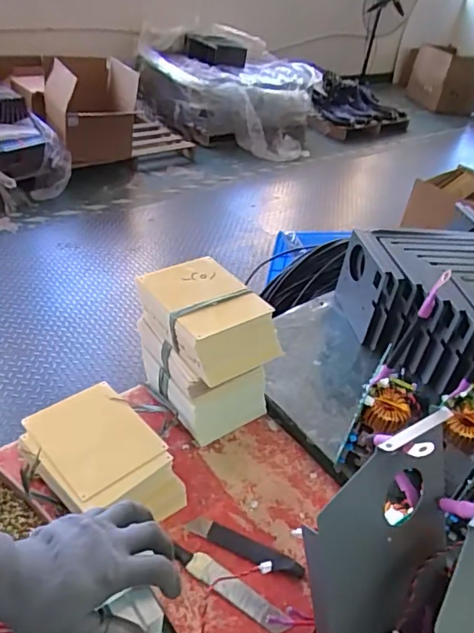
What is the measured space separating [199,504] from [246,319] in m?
0.245

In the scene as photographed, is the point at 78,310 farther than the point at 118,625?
Yes

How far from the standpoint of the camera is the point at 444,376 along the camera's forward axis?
83.2 cm

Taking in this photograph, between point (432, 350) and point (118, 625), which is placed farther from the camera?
point (432, 350)

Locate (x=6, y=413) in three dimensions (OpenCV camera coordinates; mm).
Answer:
(-823, 345, 1807)

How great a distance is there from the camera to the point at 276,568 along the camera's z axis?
0.588m

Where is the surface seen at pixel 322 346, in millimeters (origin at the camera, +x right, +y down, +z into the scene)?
(156, 56, 926)

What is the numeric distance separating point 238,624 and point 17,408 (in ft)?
4.946

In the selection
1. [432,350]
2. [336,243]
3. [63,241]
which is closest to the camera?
[432,350]

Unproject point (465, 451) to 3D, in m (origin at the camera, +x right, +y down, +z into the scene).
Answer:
(0.288, 0.170, 0.637)

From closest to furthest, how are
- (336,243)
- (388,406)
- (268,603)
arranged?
(268,603) → (388,406) → (336,243)

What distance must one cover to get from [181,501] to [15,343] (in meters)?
1.640

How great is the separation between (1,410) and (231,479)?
140.3 cm

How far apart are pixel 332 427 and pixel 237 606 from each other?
29.4 centimetres

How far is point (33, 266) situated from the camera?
2.598 meters

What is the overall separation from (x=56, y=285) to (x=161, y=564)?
2246 millimetres

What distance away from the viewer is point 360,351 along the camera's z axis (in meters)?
0.926

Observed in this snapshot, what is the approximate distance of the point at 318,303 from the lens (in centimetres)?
102.9

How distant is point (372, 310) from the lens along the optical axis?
0.916 metres

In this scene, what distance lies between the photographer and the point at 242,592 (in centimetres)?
56.5

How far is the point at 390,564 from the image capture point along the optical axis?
1.521ft

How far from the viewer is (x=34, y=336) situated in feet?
6.934

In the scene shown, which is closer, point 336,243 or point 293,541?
point 293,541
